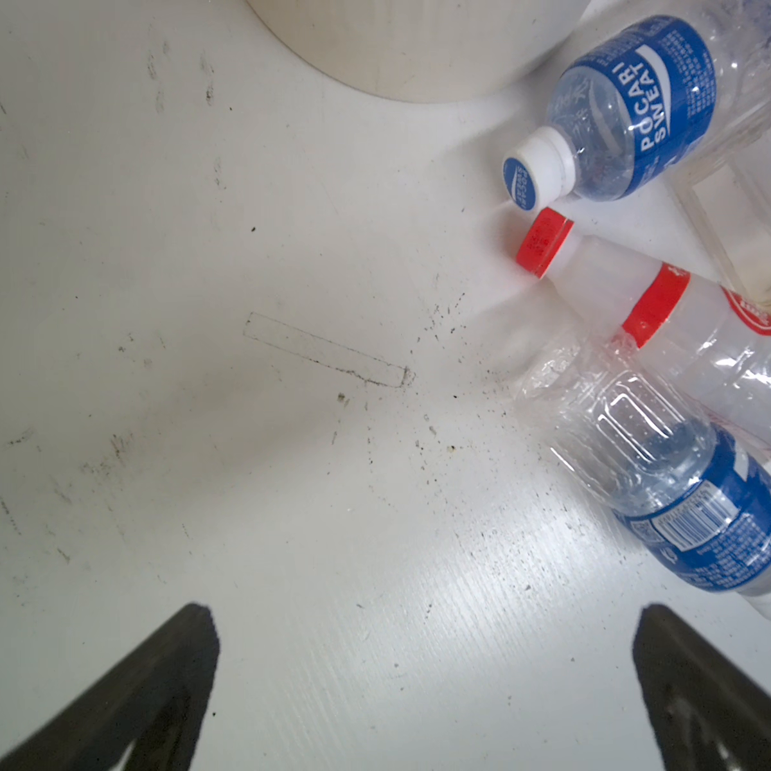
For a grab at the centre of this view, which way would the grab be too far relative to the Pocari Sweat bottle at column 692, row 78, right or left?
left
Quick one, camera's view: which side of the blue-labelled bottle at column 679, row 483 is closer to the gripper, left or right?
left
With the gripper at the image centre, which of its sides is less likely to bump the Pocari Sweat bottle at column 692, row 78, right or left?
left
